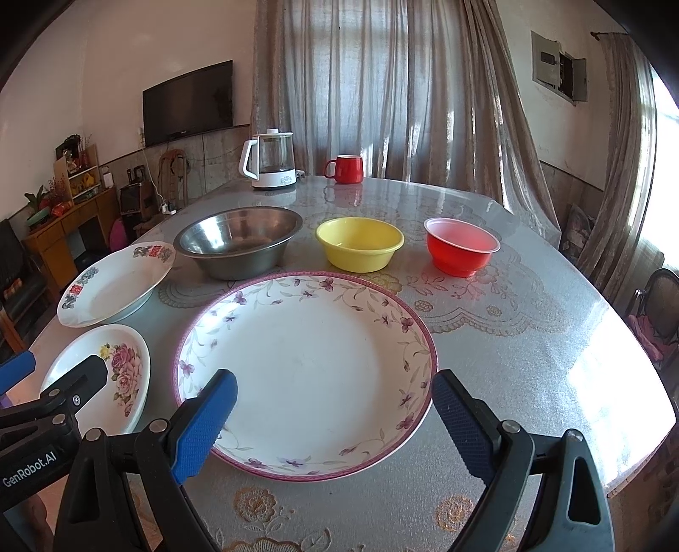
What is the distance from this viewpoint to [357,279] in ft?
0.855

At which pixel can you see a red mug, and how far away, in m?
(346, 170), 0.714 m

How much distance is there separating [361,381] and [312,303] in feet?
0.333

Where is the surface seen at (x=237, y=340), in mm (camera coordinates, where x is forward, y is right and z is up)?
(219, -85, -39)

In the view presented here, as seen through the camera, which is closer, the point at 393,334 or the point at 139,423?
the point at 139,423

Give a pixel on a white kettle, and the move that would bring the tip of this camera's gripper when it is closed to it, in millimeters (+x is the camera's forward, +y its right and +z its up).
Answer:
(272, 159), offset (512, -172, 419)

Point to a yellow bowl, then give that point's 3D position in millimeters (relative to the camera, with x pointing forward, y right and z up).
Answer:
(360, 242), at (373, 39, 79)

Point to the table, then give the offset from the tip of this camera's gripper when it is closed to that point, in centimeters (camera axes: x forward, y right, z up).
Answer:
(530, 340), offset (9.9, 22.0, -1.2)

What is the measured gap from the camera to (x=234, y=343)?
8.52 inches

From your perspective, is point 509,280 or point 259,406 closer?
point 259,406

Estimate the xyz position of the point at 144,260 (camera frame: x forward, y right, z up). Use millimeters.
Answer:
(311, -279, 53)

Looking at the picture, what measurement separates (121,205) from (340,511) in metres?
2.986

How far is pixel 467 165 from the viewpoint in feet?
4.788

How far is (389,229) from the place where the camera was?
0.353 m

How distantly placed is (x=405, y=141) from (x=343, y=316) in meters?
1.805

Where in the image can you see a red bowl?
(461, 246)

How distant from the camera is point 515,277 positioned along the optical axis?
13.32 inches

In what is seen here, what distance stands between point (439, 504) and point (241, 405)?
15.2 centimetres

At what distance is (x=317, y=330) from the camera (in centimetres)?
23.5

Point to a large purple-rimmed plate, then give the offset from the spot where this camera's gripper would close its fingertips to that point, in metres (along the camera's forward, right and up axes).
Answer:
(305,365), offset (0.074, -0.023, -0.019)

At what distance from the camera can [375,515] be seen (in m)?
0.112

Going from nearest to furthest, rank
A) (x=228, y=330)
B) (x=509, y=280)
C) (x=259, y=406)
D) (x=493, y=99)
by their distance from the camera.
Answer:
(x=259, y=406) → (x=228, y=330) → (x=509, y=280) → (x=493, y=99)

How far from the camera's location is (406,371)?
0.193m
